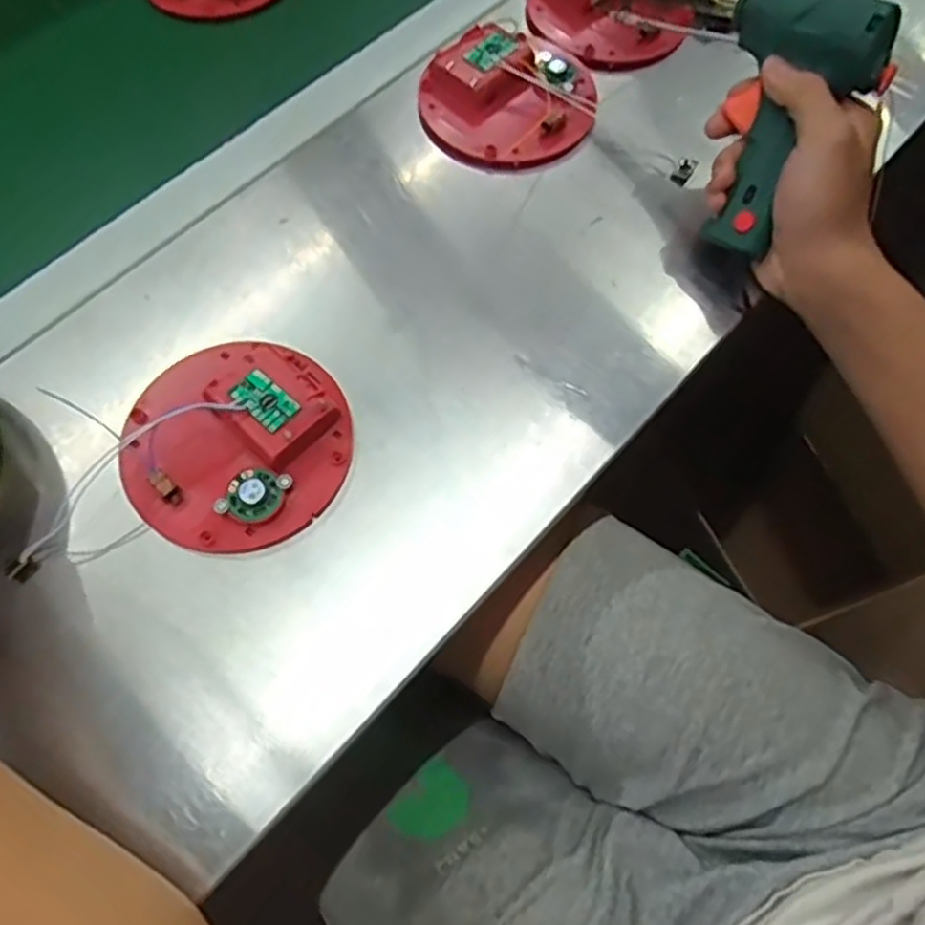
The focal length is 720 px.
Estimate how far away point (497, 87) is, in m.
0.485
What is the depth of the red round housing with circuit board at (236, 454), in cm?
38.7
